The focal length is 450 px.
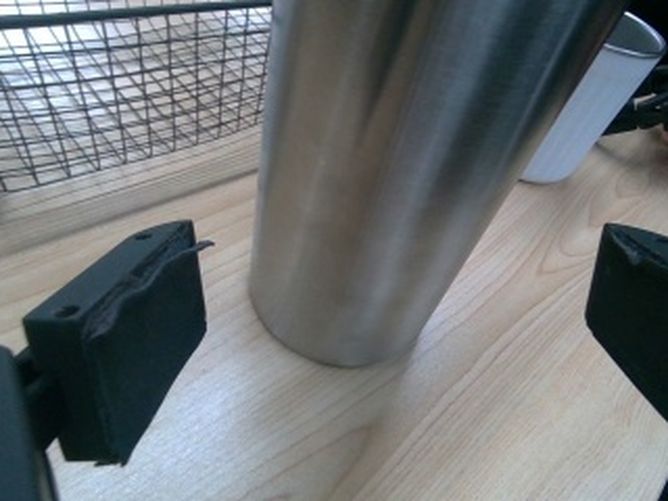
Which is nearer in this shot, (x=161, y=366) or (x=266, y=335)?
(x=161, y=366)

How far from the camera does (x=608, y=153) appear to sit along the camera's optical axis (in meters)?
0.36

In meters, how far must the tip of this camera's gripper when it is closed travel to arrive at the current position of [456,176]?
0.03

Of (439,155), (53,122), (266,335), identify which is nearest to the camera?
(439,155)

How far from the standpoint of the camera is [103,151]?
258 mm

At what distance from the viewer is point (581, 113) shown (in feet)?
0.89

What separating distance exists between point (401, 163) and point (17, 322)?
0.17m

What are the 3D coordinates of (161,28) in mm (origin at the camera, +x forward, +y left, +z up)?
(348, 128, 167)

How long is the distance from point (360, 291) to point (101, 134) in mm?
192

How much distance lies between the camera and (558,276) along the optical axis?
0.846ft

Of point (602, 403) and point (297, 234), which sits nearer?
point (297, 234)

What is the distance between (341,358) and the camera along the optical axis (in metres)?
0.19

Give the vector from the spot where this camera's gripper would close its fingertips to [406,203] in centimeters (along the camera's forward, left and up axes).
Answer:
(2.4, -0.8, 0.9)

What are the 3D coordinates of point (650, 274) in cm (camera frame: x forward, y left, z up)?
(7.5, -5.5, -0.4)

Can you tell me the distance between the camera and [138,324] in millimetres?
76

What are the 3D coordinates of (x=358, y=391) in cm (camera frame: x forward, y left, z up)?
(19.2, -1.0, -6.0)

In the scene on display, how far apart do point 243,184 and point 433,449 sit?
6.65 inches

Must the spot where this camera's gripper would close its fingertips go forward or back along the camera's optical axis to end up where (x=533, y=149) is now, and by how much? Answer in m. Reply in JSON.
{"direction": "forward", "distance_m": 0.021}

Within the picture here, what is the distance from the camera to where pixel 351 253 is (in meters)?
0.15

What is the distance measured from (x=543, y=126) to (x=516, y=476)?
14.0 centimetres

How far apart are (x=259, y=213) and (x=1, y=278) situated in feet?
0.39

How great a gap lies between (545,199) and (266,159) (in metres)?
0.23

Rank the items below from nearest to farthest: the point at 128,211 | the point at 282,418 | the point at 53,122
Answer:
the point at 282,418 < the point at 128,211 < the point at 53,122

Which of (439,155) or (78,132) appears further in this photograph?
(78,132)

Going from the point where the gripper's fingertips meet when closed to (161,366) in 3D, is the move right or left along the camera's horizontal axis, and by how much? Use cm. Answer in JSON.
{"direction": "left", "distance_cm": 4.3}

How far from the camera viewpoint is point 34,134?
0.26m

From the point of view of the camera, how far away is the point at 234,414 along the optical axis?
0.18 metres
